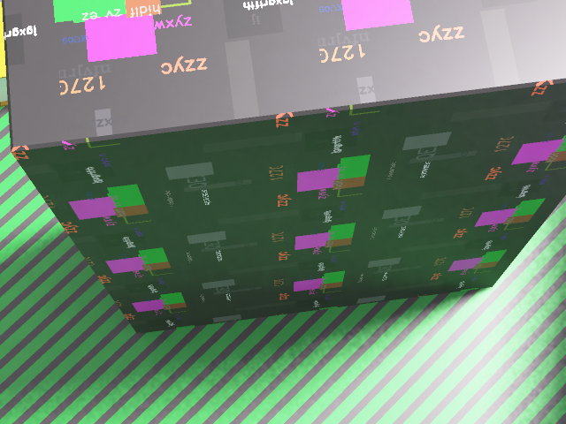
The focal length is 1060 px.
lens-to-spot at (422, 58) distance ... 25.1 cm
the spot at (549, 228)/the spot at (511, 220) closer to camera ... the spot at (511, 220)
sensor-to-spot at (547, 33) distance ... 25.3 cm
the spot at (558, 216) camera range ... 47.1 cm
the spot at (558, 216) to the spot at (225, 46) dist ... 26.1 cm
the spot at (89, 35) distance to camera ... 25.3 cm
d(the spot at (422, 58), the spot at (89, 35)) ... 7.9 cm
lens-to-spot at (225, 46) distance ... 25.2 cm
